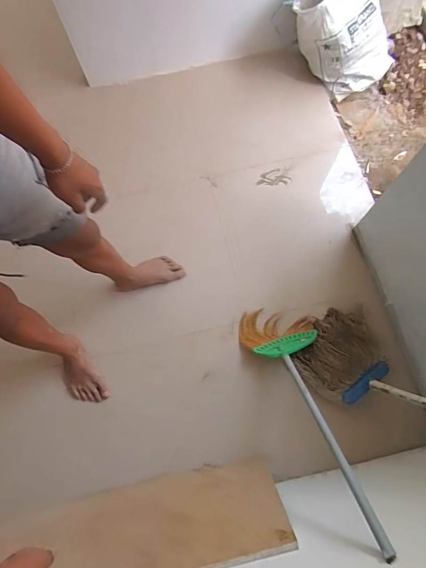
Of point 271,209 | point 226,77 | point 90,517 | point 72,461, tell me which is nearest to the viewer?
point 90,517

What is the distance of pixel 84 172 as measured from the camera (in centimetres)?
54.5

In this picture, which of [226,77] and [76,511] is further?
[226,77]

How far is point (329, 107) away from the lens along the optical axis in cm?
147.5

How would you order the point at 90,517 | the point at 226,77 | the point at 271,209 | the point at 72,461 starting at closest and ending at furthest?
the point at 90,517
the point at 72,461
the point at 271,209
the point at 226,77

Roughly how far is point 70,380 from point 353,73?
1540 millimetres

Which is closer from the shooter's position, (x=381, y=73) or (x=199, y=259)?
(x=199, y=259)

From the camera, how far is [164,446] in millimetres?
1183

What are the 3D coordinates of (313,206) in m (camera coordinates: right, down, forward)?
(0.378, -0.295, 1.345)

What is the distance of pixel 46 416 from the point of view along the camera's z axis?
117.7 cm

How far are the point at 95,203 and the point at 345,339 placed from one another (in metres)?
0.897

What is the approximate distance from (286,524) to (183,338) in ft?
2.026

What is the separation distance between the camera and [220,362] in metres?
1.227

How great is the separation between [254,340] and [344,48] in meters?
1.094

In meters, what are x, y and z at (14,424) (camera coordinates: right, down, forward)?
(-0.618, 0.433, 1.144)

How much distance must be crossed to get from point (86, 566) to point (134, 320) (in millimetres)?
677

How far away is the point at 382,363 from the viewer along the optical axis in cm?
115.6

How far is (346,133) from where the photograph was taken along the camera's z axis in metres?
1.487

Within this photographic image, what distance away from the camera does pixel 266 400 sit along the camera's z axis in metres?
1.171

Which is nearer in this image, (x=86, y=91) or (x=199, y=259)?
(x=199, y=259)

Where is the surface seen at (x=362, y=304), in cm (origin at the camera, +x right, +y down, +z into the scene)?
(50.3, 6.5, 123.1)

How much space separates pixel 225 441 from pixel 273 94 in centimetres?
138.4

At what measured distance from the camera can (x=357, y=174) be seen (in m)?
1.370
